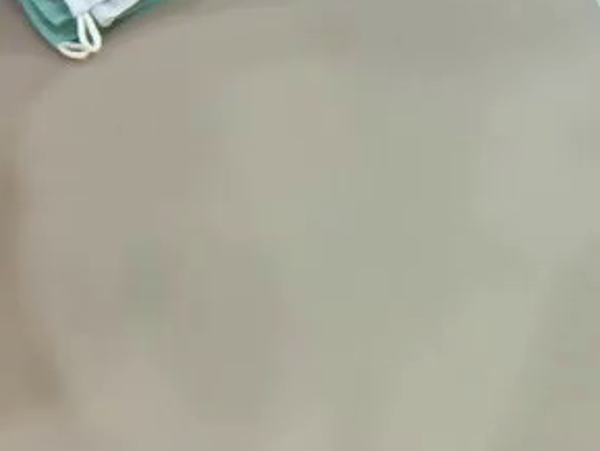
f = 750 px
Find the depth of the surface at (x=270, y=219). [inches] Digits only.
20.7
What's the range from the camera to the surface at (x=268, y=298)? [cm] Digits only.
49.1
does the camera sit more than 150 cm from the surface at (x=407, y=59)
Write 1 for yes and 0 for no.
0
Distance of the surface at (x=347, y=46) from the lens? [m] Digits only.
0.618
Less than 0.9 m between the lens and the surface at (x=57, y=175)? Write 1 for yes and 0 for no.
1
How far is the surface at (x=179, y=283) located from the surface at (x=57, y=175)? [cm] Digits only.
14.8
